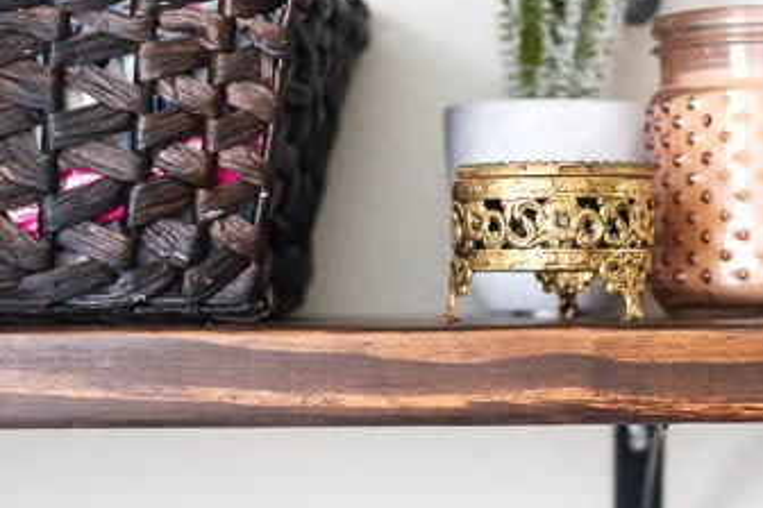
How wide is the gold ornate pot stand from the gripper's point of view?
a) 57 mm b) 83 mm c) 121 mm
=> b) 83 mm
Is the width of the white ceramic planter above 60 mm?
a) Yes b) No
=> a) Yes
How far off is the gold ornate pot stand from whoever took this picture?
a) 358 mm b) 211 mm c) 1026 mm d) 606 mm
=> c) 1026 mm
